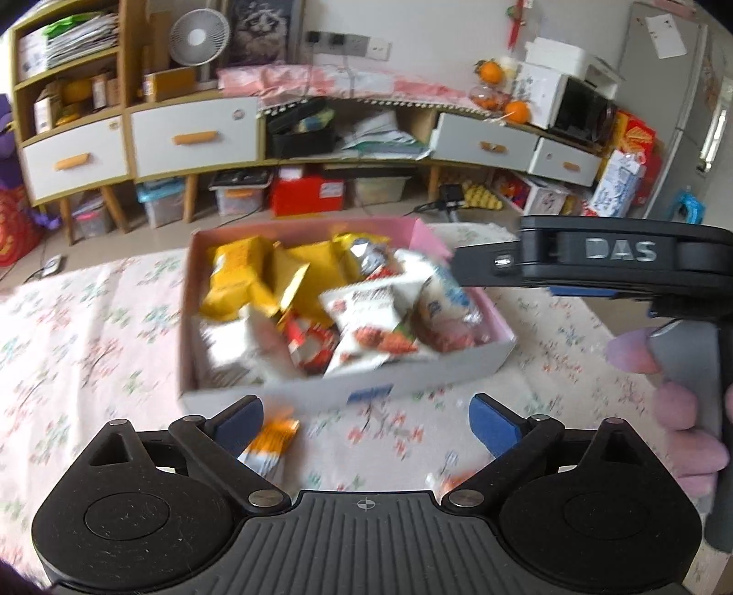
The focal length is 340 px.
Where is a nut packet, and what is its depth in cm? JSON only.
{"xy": [370, 312], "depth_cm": 21.7}
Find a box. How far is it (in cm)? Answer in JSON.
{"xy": [164, 85], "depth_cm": 62.5}
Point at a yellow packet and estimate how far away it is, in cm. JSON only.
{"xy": [237, 283], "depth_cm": 25.6}
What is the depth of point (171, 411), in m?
0.220
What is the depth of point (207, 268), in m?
0.311
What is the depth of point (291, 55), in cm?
88.0
